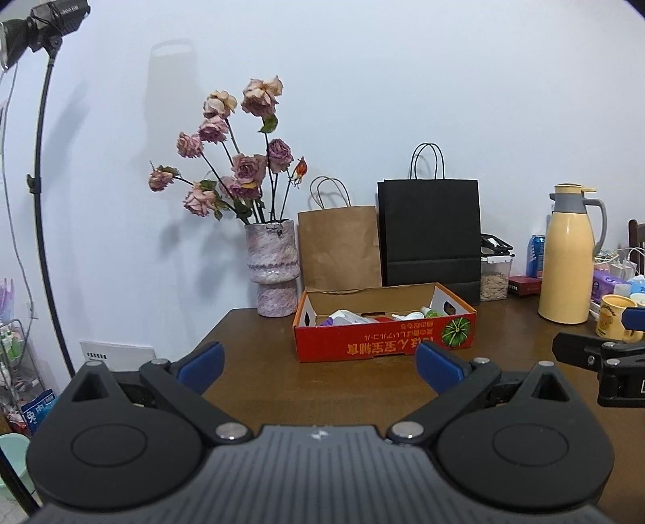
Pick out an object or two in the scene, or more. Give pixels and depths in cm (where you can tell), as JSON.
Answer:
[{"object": "brown wooden table", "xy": [258, 382], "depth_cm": 46.5}, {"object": "brown paper bag", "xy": [341, 248], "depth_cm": 77.4}, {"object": "black paper bag", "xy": [429, 236], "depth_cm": 71.4}, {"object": "white bottle", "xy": [343, 318]}]

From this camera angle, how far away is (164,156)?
81.0 cm

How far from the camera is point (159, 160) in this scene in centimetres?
81.3

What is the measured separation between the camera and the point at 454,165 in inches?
30.67

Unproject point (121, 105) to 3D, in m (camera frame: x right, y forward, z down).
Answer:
(-0.702, 0.774, -0.578)

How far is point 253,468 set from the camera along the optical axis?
47mm

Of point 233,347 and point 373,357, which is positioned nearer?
point 373,357

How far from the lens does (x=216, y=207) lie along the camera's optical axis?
26.57 inches

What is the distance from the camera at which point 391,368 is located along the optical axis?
478 millimetres

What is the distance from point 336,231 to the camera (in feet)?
2.542

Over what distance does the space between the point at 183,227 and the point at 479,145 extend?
93.8cm

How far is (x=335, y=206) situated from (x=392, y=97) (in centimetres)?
36.8

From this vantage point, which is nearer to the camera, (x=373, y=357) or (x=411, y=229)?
(x=373, y=357)

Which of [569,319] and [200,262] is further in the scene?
[200,262]

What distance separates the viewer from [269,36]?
71.9 centimetres

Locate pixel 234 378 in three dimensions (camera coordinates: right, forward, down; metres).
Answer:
(-0.148, 0.481, 0.188)

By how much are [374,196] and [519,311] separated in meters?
0.504

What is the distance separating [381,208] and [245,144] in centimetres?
42.8
